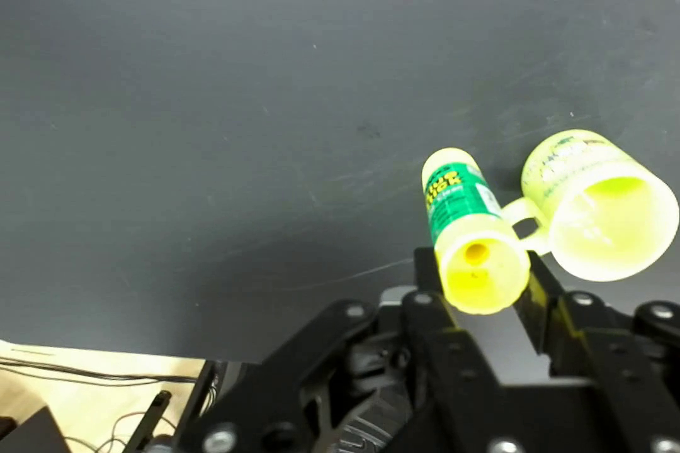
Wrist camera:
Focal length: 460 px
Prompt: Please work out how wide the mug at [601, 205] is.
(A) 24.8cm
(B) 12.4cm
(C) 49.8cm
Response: (B) 12.4cm

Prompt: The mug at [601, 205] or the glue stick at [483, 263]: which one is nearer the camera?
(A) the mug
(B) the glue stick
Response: (B) the glue stick

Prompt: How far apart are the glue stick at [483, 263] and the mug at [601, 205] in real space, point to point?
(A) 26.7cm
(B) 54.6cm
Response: (A) 26.7cm

